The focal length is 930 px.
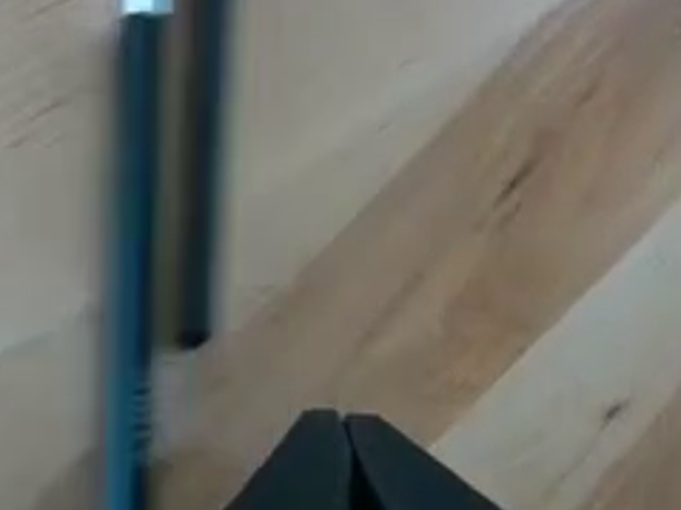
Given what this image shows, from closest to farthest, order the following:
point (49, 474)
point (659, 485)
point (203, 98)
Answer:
point (49, 474)
point (203, 98)
point (659, 485)

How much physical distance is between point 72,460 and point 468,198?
7.7 cm

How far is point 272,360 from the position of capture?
12.3cm

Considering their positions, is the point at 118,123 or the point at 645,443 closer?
the point at 118,123

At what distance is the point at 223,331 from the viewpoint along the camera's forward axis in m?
0.120

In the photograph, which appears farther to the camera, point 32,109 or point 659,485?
point 659,485

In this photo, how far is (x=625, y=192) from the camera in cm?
17.6

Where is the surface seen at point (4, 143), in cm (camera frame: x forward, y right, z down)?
(10.8, -4.0, -1.3)

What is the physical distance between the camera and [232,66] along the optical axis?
0.130m

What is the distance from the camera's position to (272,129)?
0.132m

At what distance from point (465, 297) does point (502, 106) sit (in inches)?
1.42

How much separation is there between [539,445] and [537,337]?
0.018 meters

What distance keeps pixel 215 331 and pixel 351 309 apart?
23 millimetres

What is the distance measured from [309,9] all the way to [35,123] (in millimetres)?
49

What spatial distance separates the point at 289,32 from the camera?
0.138 m

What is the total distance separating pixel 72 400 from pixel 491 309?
0.071 m

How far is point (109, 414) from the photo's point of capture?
108 millimetres

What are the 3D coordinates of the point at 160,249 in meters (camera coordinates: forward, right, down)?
(0.116, -0.023, -0.001)

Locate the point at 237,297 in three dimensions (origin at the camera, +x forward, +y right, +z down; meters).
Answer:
(0.122, -0.014, 0.006)

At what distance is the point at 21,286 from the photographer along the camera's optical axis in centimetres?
10.5

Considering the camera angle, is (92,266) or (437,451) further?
(437,451)

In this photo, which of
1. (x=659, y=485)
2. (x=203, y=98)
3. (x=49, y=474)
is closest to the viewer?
(x=49, y=474)

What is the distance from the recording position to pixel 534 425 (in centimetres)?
14.9
